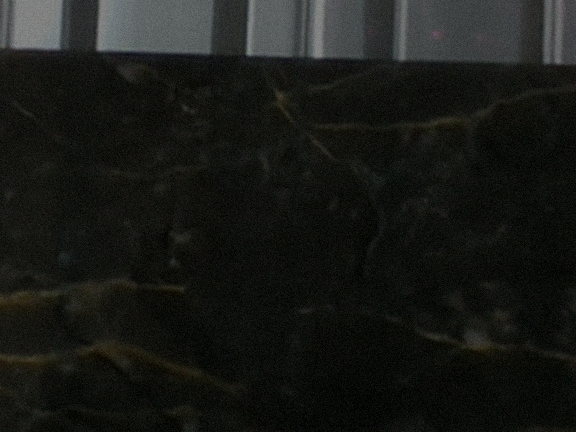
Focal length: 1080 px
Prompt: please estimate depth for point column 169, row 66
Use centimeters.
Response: 27.9 centimeters

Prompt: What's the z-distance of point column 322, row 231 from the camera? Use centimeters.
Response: 28.2 centimeters

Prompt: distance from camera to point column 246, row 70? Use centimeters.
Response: 28.1 centimeters

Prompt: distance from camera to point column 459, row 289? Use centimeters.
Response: 28.4 centimeters

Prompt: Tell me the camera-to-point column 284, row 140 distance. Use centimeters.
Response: 28.2 centimeters

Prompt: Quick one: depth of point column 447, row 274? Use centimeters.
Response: 28.4 centimeters

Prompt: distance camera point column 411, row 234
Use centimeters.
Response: 28.4 centimeters

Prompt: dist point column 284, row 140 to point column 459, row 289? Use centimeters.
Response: 5.8 centimeters

